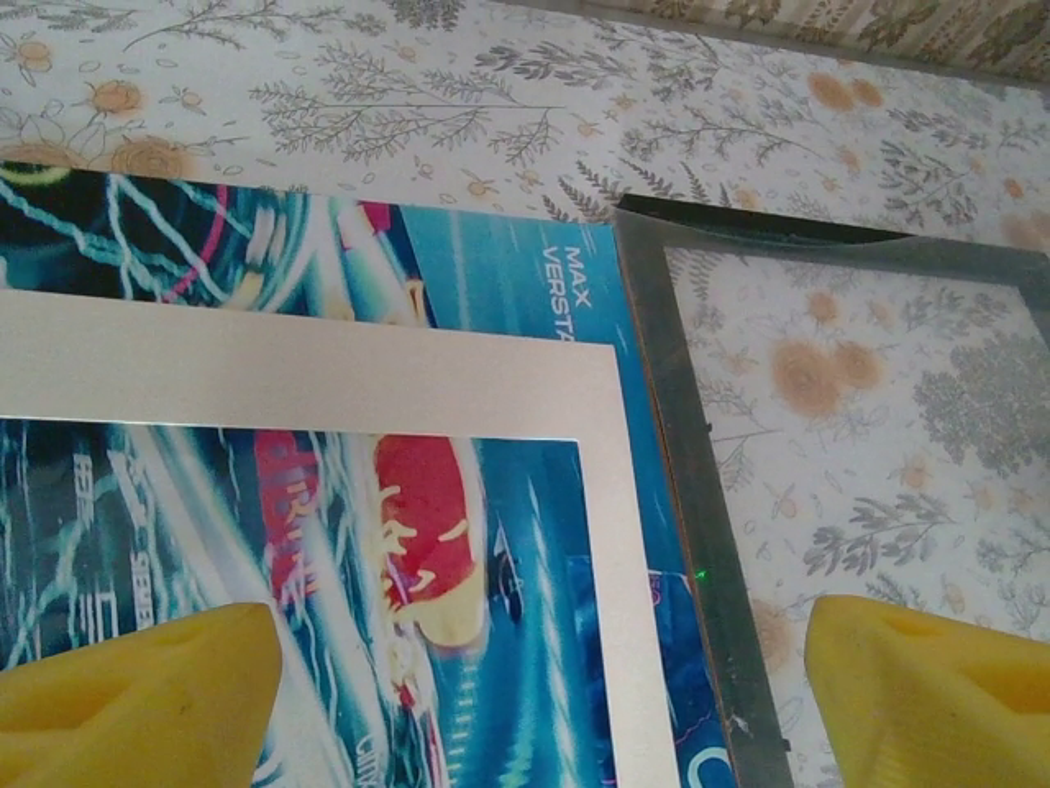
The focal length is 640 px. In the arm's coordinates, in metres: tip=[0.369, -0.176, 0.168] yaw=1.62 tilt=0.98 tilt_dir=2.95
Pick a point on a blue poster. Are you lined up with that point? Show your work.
Blue poster: pixel (494, 265)
Where the gripper would land if it went straight down: (398, 689)
Error right in the image ~ 0.028 m
Error up in the image ~ 0.185 m
Image right, in the arm's axes = (cos(yaw), sin(yaw)) = (cos(1.62), sin(1.62)) = (-0.049, 0.999)
Image up, in the arm's axes = (-sin(yaw), cos(yaw)) = (-0.999, -0.049)
Move = error right * image right + error up * image up = 0.028 * (-0.049, 0.999) + 0.185 * (-0.999, -0.049) = (-0.186, 0.019) m
Target = tip + move = (0.369, -0.176) + (-0.186, 0.019) = (0.183, -0.157) m
Length of the move = sqrt((-0.186)**2 + 0.019**2) = 0.187 m
Lined up (within 0.02 m)? 0.187 >= 0.02, so no
